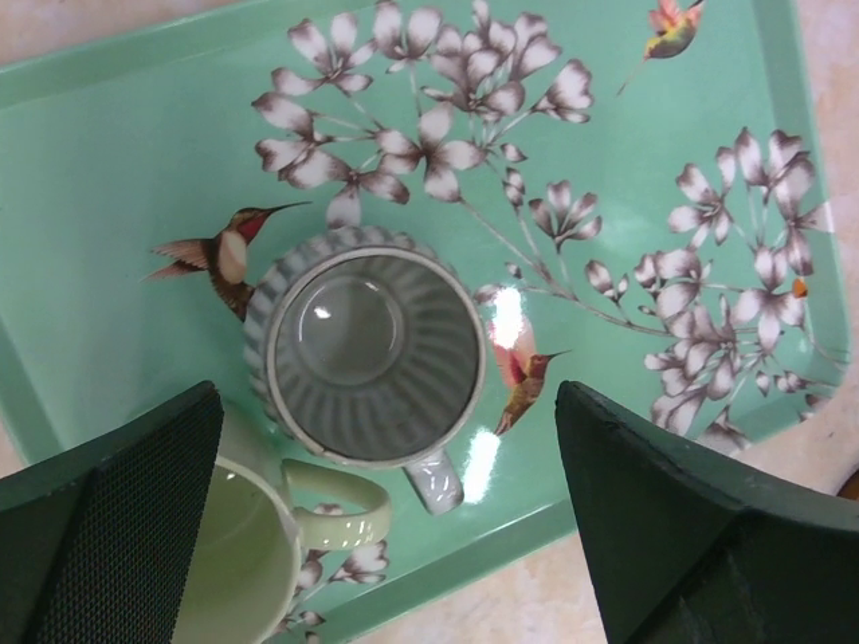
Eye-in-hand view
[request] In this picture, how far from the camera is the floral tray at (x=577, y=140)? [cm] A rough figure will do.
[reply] Roughly 31 cm from the viewpoint.
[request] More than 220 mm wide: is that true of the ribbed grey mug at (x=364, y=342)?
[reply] no
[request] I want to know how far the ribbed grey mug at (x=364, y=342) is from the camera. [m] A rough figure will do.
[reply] That's 0.29 m.
